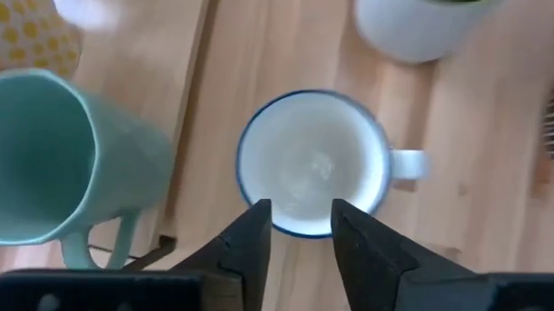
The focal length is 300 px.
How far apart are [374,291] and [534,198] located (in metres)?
0.257

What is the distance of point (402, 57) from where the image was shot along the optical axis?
0.252 meters

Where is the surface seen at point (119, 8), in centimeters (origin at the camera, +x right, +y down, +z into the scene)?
(-13.6, -12.7, 25.5)

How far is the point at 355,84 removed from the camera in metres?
0.270

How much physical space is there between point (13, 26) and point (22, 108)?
0.065 m

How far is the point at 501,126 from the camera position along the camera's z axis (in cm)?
25.1

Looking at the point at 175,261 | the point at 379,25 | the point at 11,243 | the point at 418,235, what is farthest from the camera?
the point at 175,261

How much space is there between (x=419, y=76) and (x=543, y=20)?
4.43 inches

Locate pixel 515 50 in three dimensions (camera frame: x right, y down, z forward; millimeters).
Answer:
(206, -91, 255)

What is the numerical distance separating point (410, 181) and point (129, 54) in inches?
10.41

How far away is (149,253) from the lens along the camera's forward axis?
0.235 meters

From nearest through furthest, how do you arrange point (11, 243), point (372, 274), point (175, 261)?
point (372, 274) → point (11, 243) → point (175, 261)

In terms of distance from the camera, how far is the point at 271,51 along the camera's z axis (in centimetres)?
28.2

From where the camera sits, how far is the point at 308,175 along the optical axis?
0.176 metres

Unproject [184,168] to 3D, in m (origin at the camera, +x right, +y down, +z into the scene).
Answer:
(-0.089, 0.012, 0.283)

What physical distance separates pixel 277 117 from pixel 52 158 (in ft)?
0.519

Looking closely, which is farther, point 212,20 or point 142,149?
point 212,20

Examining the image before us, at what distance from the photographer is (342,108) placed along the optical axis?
16.5 centimetres

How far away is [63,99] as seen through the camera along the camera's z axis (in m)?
0.172

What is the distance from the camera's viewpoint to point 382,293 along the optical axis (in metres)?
0.067

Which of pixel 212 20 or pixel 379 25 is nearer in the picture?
pixel 379 25

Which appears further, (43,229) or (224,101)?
(224,101)

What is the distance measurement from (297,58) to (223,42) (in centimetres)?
7.4
